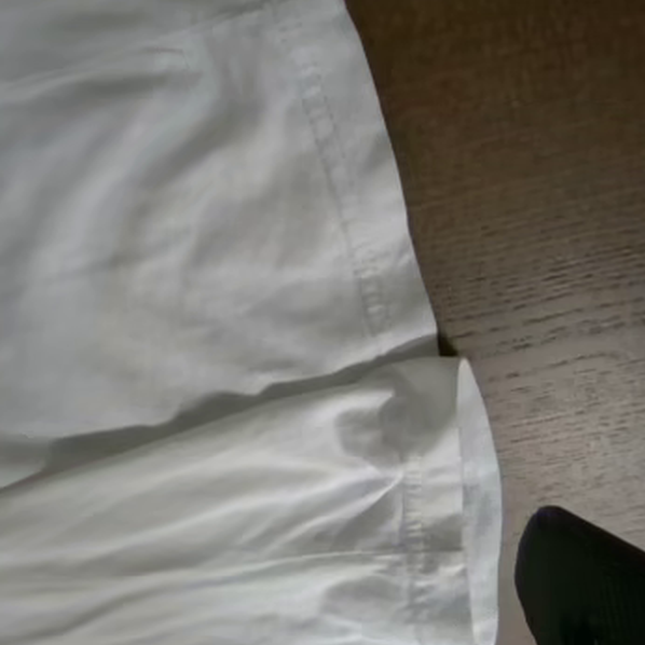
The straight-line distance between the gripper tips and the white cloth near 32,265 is 13.7 centimetres.
